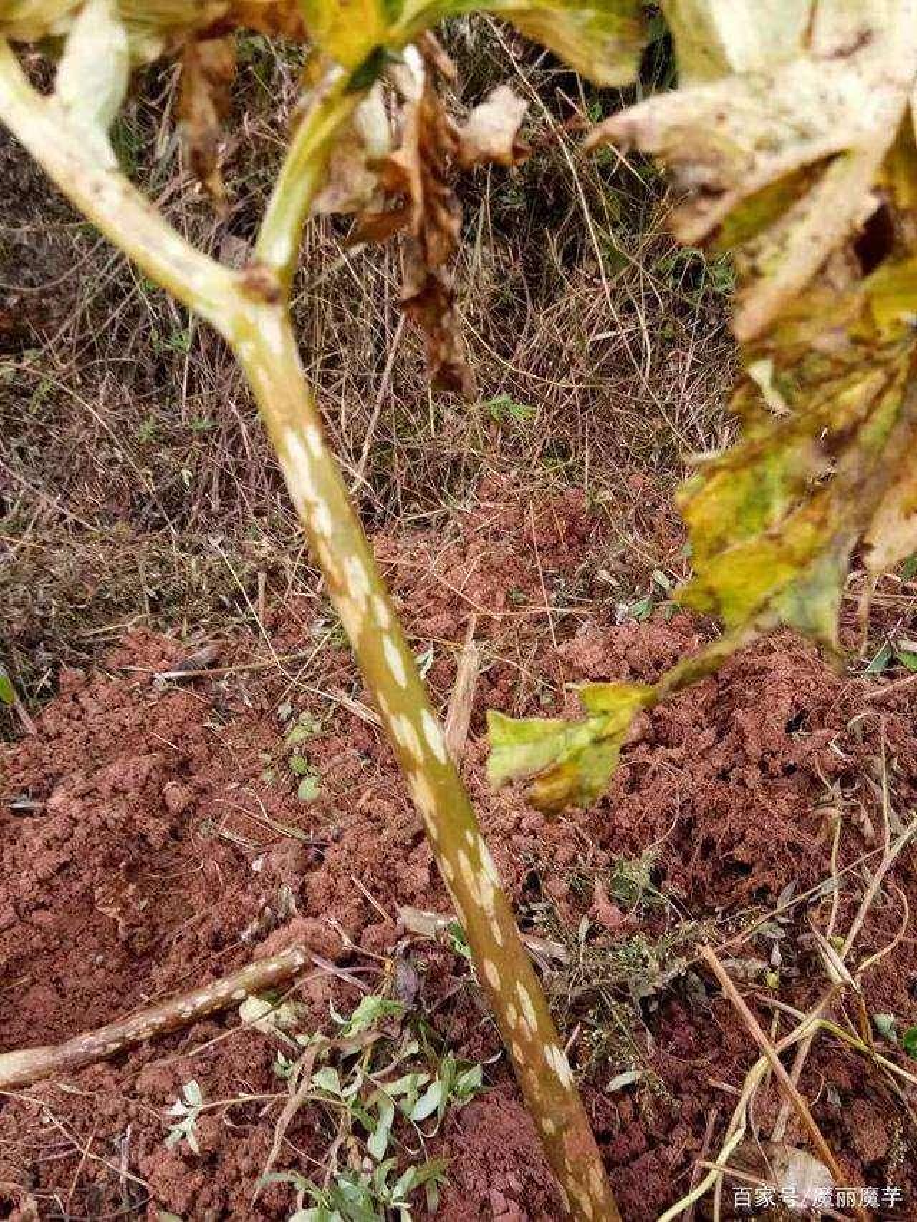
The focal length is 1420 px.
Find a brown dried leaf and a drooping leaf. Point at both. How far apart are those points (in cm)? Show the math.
Brown dried leaf: at (423, 221), depth ≈ 58.5 cm
Drooping leaf: at (566, 747), depth ≈ 57.7 cm
Gap in the image plane ≈ 22.4 cm
Depth gap = 58.5 - 57.7 = 0.8 cm
Distance = √(gap in the image plane² + depth gap²) = √(22.4² + 0.8²) = 22.4 cm
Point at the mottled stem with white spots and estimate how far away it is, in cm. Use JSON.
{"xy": [423, 758], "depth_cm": 56.7}
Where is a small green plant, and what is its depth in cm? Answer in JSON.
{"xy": [368, 1106], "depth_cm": 77.5}
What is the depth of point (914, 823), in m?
0.859
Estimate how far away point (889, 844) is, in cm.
85.8
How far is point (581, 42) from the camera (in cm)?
56.6
